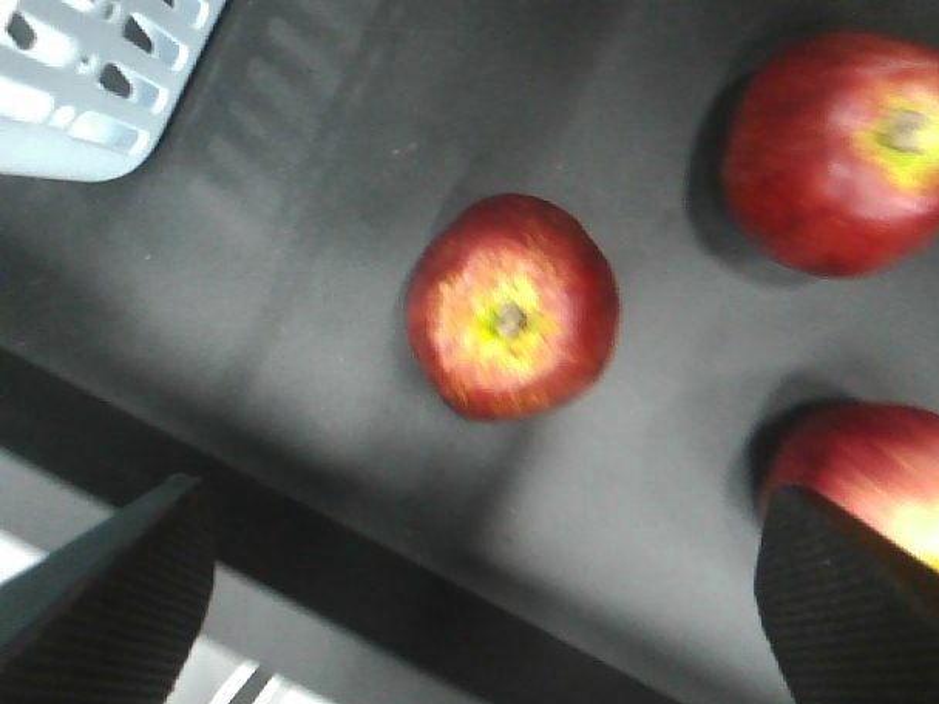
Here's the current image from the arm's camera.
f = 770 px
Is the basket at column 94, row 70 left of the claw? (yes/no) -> Yes.
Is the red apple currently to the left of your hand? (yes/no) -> No.
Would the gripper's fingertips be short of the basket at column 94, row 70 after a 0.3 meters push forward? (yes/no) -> No.
